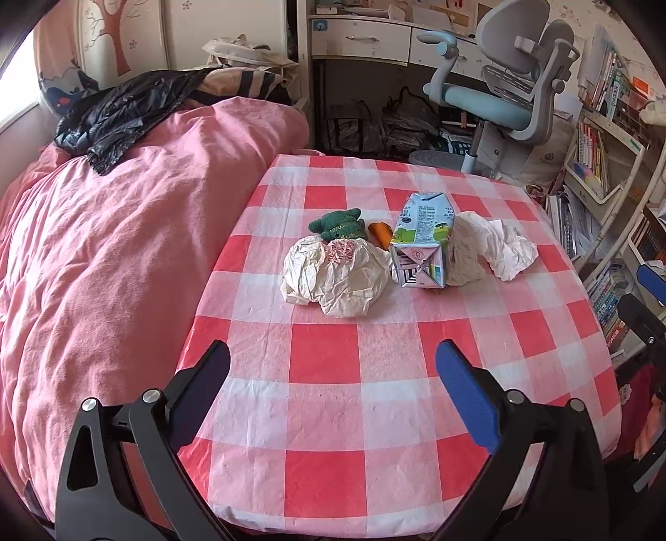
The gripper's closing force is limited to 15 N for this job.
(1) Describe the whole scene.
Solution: A covered table stands in a bedroom, with crumpled paper, a carton and a few small items grouped near its far side. A bed with pink bedding is on the left, and a desk, a swivel chair and full bookshelves are at the back and right. Dark gripper fingers reach in from the lower edges.
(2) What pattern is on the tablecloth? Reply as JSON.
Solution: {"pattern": "checked"}
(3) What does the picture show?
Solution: It shows a gripper's view of a table holding a carton and crumpled paper, in a room with a bed, a desk and bookshelves.
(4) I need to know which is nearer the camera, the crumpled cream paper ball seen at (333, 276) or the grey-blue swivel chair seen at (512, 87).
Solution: crumpled cream paper ball
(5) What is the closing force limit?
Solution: The closing force limit is 15 N.
